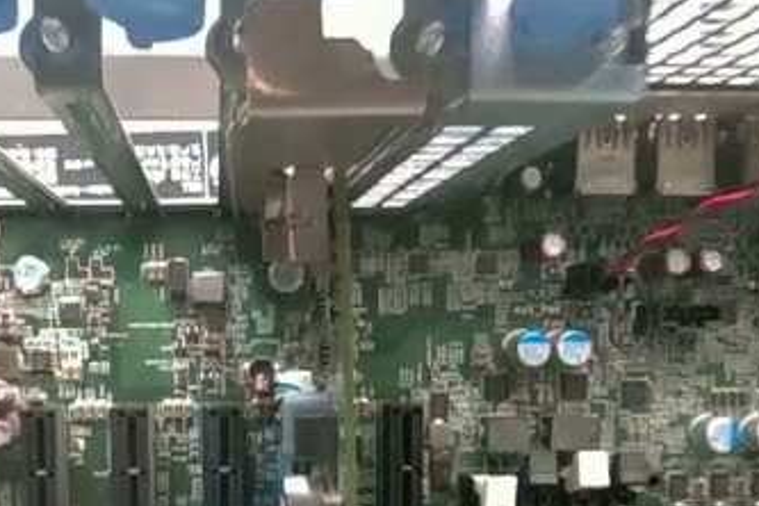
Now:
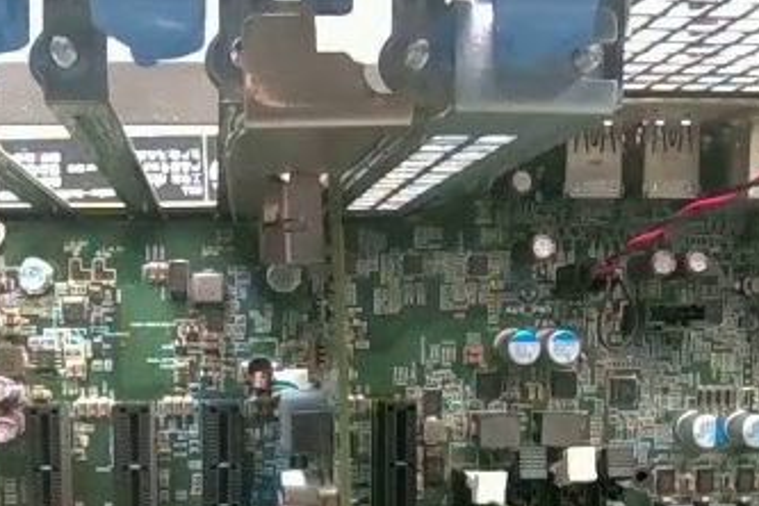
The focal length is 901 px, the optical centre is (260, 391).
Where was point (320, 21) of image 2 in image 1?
[327, 4]
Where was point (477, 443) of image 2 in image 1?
[485, 447]
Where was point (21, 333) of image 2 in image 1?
[16, 334]
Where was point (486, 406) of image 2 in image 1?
[494, 409]
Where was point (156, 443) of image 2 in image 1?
[154, 447]
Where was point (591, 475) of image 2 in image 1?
[603, 480]
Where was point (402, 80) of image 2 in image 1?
[414, 66]
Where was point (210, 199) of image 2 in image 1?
[211, 196]
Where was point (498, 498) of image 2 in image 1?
[507, 504]
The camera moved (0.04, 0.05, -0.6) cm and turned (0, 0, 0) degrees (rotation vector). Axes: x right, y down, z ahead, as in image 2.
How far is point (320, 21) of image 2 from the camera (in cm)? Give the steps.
Same point in image 1: (327, 4)
Lens distortion: small
Corrected for the turn = (327, 4) rotated by (0, 0, 0) degrees = (327, 4)
Disparity in y = 4 - 21 = -17 px
Pixels from centre = 4 - 391 = -387 px
Depth = (focal length × move down - pixels from centre × move ahead) / disparity = (901 × 0.05 - (-387) × (-0.6)) / (-17) = (45.05 - 232.2) / (-17) = -187.15 / (-17) = 11.0 cm
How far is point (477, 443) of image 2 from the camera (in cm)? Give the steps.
Same point in image 1: (485, 447)
Lens distortion: small
Corrected for the turn = (485, 447) rotated by (0, 0, 0) degrees = (485, 447)
Disparity in x = 485 - 477 = 8 px, too small to triangulate
Depth by eye ≈ 21.6 cm
